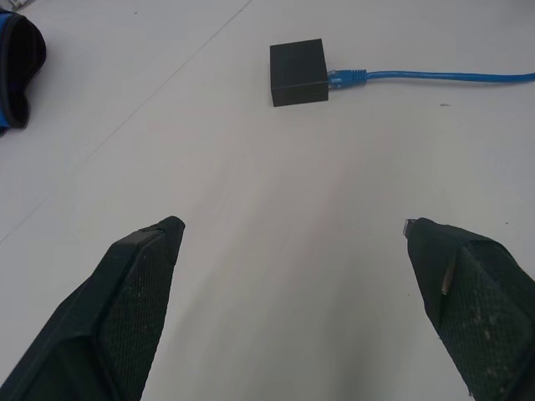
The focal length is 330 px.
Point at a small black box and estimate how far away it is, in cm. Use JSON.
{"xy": [299, 81], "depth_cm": 24.4}
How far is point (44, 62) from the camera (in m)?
0.351
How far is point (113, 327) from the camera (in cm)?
6.1
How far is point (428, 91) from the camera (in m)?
0.237
